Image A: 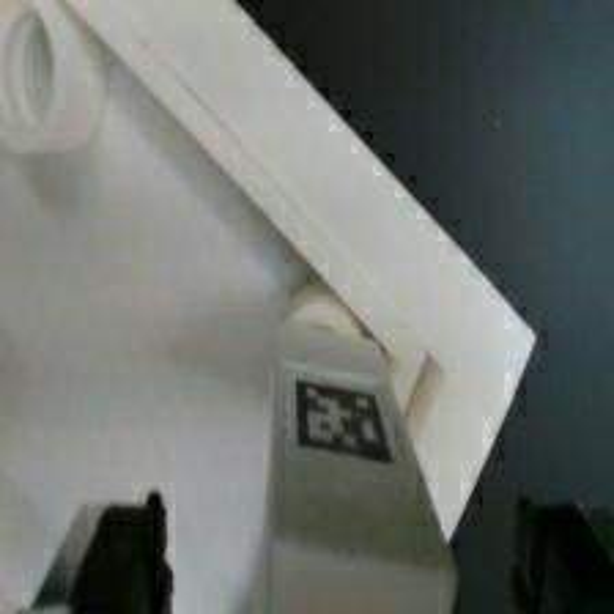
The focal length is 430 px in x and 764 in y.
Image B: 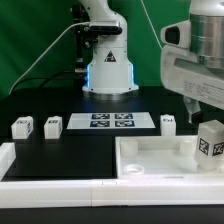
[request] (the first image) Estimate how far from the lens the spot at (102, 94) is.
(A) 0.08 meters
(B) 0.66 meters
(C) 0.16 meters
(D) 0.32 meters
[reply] C
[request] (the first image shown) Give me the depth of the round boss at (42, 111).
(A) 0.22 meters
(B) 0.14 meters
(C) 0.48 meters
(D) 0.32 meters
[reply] B
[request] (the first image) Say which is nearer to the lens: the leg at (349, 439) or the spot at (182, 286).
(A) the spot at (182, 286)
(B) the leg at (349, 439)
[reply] B
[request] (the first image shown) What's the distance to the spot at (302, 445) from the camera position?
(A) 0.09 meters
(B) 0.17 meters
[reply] A
